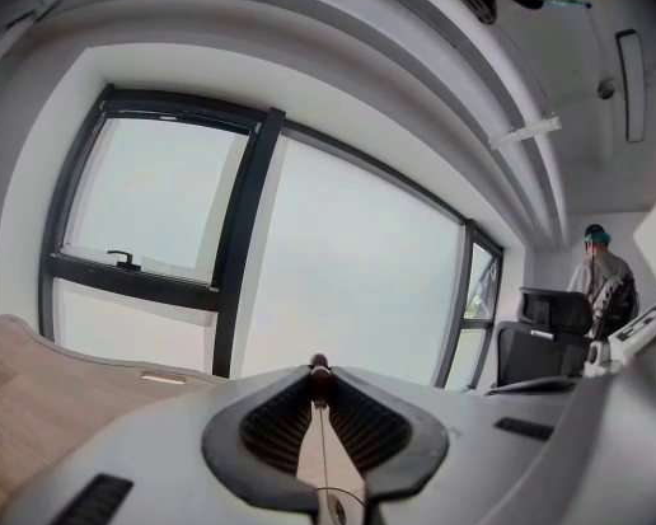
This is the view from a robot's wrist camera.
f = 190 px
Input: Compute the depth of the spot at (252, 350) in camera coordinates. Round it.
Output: 81cm.
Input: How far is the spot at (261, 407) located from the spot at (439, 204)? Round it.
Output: 160cm.
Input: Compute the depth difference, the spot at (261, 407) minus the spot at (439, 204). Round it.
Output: -126cm.
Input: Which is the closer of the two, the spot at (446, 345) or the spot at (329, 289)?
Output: The spot at (329, 289).
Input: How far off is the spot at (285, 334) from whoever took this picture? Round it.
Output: 89cm.
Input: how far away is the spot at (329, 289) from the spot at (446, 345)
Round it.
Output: 125cm.
